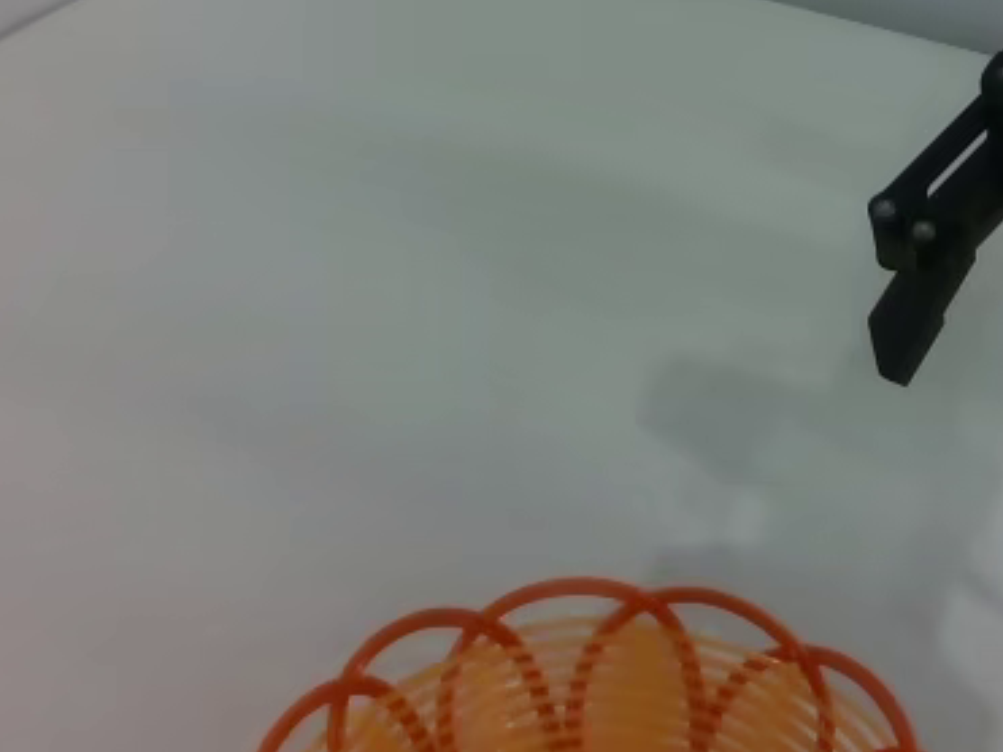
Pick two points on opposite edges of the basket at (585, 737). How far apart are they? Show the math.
Actual size ~ 13.0 cm
Opposite edges: (279, 716), (907, 716)
Size in the image = 907 - 279 = 628 px
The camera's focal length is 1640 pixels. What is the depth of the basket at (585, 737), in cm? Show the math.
Distance from the camera = focal length * actual size / size in the image = 1640 * 13.0 / 628 = 33.9 cm
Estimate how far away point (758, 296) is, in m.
0.586
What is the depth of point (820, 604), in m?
0.441
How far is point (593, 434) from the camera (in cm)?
48.9
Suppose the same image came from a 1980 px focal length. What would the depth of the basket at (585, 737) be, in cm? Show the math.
Distance from the camera = focal length * actual size / size in the image = 1980 * 13.0 / 628 = 41.0 cm
